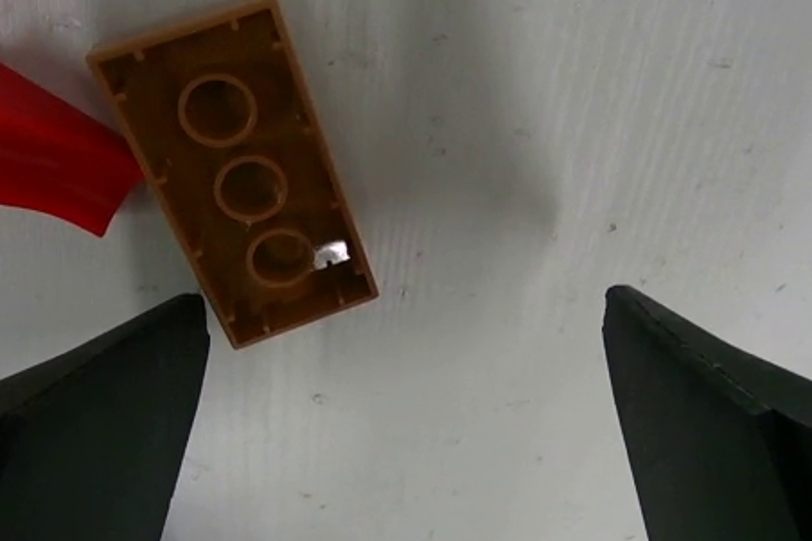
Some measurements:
Input: Is the brown lego at x=207, y=94 less than 10 cm from where the fingers end?
1: No
2: Yes
Output: 2
